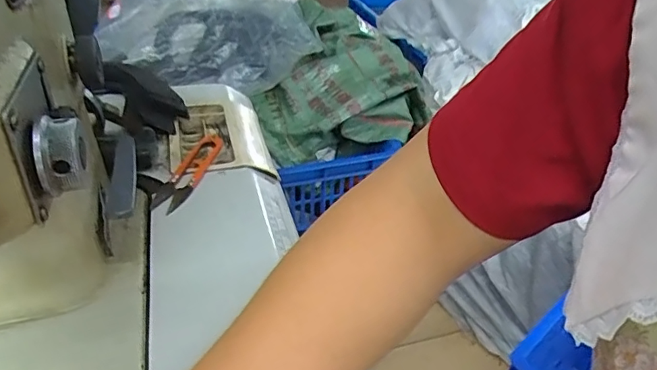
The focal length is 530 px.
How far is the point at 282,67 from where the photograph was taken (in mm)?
794

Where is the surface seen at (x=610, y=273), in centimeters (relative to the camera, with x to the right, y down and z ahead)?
(11.6, 3.7, 21.6)

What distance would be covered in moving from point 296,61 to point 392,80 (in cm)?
15.4

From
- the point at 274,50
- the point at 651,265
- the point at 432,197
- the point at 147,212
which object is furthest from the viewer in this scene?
the point at 274,50

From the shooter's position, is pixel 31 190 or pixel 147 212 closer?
pixel 31 190

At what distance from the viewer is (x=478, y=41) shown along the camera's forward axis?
4.271 feet

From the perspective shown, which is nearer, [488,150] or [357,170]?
[488,150]

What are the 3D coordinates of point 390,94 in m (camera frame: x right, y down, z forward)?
(0.097, -0.140, 0.819)

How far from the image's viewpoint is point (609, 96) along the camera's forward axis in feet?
0.802

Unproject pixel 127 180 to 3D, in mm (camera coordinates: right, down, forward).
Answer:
(-168, -4, 437)

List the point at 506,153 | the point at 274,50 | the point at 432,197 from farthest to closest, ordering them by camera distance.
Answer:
the point at 274,50 > the point at 432,197 > the point at 506,153

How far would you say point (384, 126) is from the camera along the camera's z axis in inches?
33.60

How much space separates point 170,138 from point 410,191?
1.032ft

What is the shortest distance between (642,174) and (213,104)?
0.472 m

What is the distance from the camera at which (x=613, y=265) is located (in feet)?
0.706

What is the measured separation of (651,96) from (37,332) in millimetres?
370

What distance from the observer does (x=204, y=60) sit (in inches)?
29.38

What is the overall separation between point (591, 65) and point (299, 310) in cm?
18.3

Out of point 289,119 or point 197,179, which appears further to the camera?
point 289,119

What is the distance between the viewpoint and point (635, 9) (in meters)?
0.227

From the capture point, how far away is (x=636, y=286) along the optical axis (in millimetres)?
200

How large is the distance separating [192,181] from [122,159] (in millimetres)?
62

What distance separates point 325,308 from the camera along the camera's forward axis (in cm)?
27.2
